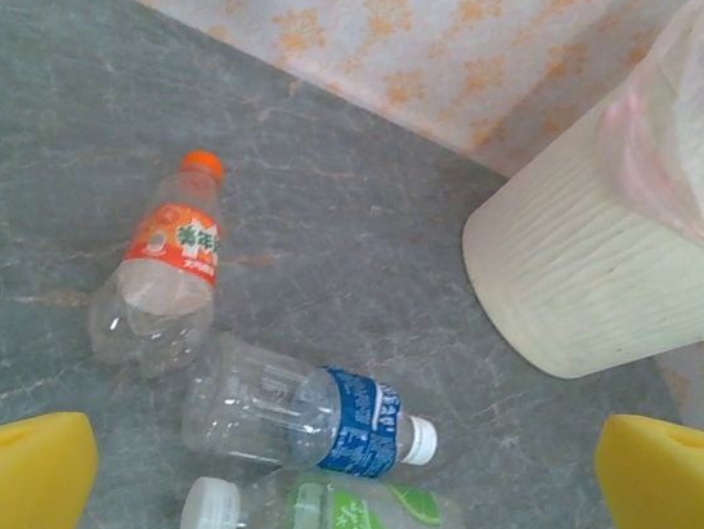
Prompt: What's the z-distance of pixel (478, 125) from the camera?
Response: approximately 65.4 centimetres

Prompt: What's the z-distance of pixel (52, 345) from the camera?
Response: approximately 27.1 centimetres

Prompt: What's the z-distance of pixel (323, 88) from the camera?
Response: approximately 56.1 centimetres

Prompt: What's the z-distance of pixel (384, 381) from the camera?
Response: approximately 39.8 centimetres

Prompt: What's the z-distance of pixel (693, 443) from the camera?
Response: approximately 8.0 centimetres

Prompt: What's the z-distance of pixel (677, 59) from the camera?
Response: approximately 37.1 centimetres

